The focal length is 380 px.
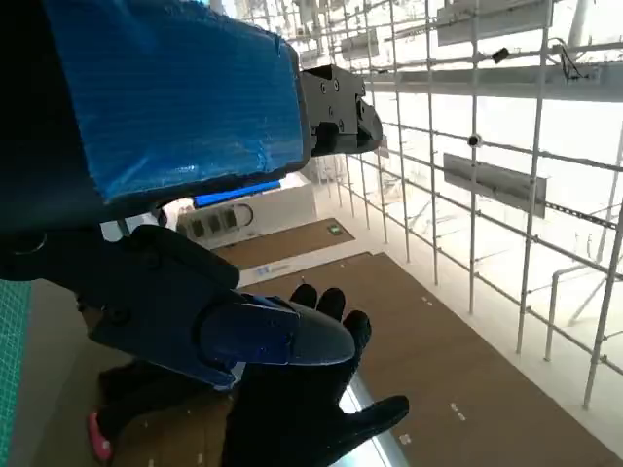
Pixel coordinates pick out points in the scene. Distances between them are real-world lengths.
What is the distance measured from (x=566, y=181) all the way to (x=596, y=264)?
1.912 feet

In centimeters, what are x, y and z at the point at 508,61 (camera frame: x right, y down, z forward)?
(137.1, -120.5, 261.4)

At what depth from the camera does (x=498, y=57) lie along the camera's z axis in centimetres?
263.4

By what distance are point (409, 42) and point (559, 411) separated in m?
3.107

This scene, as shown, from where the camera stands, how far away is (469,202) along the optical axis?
11.514 feet

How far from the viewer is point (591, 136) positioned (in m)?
2.313

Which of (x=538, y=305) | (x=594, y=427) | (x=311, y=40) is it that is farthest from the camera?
(x=311, y=40)

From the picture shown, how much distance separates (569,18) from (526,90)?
0.481 meters

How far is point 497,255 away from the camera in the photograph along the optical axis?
3.262 meters

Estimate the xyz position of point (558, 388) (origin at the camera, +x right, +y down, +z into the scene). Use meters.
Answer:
(1.520, 0.937, 2.316)

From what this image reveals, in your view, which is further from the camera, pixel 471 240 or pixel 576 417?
pixel 471 240

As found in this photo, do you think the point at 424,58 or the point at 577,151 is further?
the point at 424,58

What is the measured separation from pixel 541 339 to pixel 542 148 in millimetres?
1337

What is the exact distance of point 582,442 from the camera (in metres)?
2.010

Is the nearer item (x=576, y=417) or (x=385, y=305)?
(x=576, y=417)

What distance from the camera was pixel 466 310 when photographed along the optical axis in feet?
9.976

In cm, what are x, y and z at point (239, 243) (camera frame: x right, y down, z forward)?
(-79.3, 8.7, 431.5)

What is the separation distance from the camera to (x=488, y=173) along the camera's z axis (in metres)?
3.184

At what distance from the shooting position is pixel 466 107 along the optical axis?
3162 mm

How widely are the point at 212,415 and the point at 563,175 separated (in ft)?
8.858

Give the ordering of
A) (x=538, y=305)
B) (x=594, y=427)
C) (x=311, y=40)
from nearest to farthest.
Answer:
(x=594, y=427), (x=538, y=305), (x=311, y=40)

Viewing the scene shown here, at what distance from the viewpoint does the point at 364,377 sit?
248.6cm

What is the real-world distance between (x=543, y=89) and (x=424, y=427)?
220.3cm
